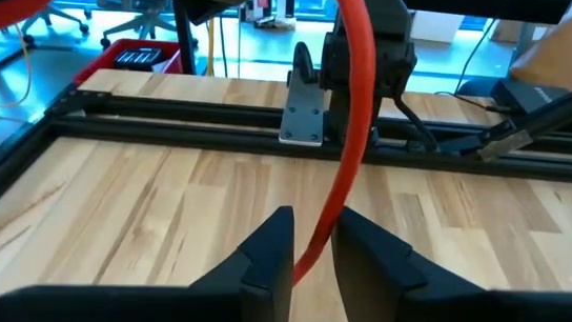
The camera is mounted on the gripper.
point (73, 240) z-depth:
12 inches
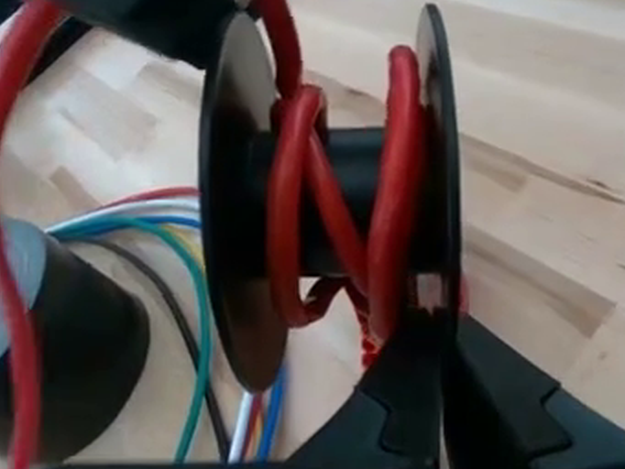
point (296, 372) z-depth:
11 inches
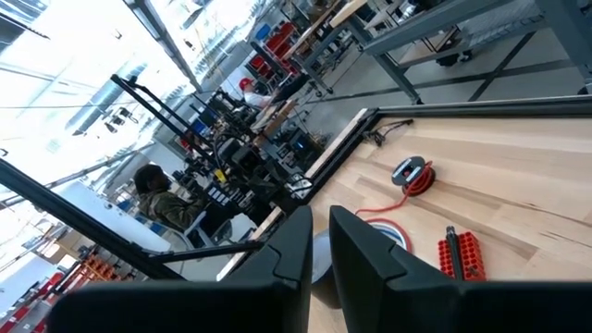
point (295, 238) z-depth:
3 inches
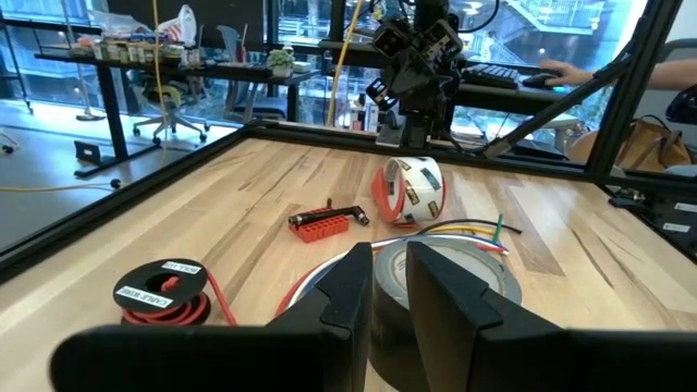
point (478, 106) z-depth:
40 inches
